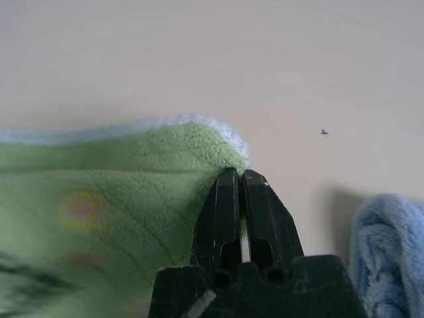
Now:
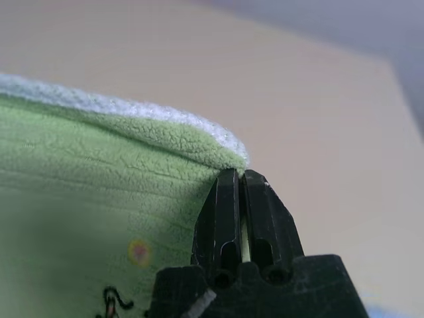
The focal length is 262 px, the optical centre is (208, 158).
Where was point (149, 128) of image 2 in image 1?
moved
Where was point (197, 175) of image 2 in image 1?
moved
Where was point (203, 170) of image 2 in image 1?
moved
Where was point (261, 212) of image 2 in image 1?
on the gripper
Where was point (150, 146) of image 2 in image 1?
moved
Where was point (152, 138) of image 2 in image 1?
moved
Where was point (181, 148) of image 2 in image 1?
moved
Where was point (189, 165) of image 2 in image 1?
moved
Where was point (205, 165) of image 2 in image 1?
moved
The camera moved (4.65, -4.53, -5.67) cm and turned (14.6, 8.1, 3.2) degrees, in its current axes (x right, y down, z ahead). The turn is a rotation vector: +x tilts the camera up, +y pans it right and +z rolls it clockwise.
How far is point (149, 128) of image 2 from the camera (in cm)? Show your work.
Match in image 1: it moved, so can't triangulate
Estimated depth ~ 12.8 cm
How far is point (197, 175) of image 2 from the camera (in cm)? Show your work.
Match in image 1: it moved, so can't triangulate
Estimated depth ~ 13.0 cm
